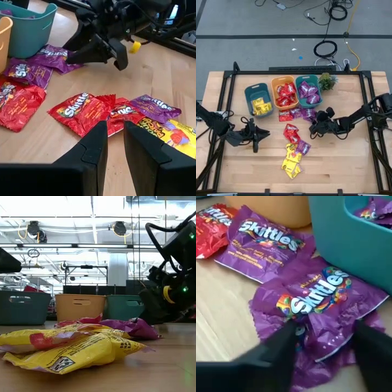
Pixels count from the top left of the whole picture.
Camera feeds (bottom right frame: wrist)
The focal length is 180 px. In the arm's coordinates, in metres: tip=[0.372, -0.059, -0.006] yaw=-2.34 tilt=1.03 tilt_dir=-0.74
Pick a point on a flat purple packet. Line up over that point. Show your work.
Flat purple packet: pixel (318, 299)
Spot straight below the gripper: (326, 325)
Gap right in the image ≈ -0.004 m
Gap up in the image ≈ 0.014 m
Image right, in the arm's axes = (cos(yaw), sin(yaw)) = (cos(-2.34), sin(-2.34)) = (-0.696, -0.718)
Image up, in the arm's axes = (-sin(yaw), cos(yaw)) = (0.718, -0.696)
Move = gap right × image right + gap up × image up = -0.004 × (-0.696, -0.718) + 0.014 × (0.718, -0.696) = (0.013, -0.007) m
Target = tip + move = (0.372, -0.059) + (0.013, -0.007) = (0.385, -0.066) m
Distance to move = √(0.013² + (-0.007)²) = 0.015 m
Lined up already (within 0.02 m)? 0.015 < 0.02, so yes
